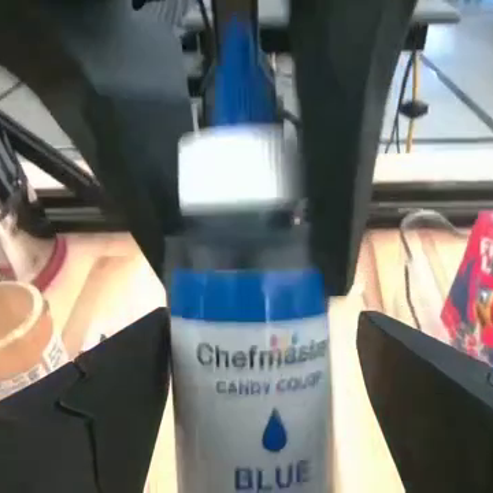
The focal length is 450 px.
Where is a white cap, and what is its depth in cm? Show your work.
Location: (238, 177)
Endpoints: (180, 172), (293, 164)
Apparent size = sqrt((293 - 180)**2 + (172 - 164)**2) = 113 px
Real size ~ 2.3 cm
Distance from the camera = focal length * real size / apparent size = 450 * 2.3 / 113 = 9.2 cm
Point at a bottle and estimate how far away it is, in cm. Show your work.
Location: (244, 280)
Endpoints: (172, 315), (326, 306)
Apparent size = sqrt((326 - 172)**2 + (315 - 306)**2) = 154 px
Real size ~ 3.0 cm
Distance from the camera = focal length * real size / apparent size = 450 * 3.0 / 154 = 8.8 cm
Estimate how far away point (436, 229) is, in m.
0.490
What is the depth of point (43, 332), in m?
0.268
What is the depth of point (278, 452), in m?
0.081
